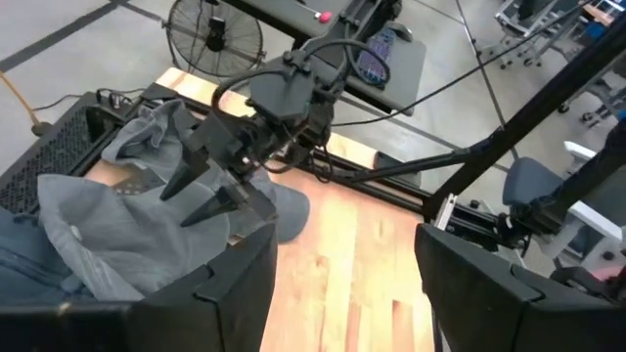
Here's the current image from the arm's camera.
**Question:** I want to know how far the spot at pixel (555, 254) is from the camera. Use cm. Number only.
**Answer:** 159.7

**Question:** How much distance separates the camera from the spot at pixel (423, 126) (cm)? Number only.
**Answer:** 285.4

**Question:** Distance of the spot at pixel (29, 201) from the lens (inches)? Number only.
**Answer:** 30.0

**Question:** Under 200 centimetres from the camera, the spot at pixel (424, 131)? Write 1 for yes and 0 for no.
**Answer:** 0

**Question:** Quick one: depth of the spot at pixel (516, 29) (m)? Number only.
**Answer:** 4.656

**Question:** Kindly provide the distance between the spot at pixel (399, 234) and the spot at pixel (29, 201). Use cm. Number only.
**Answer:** 89.7

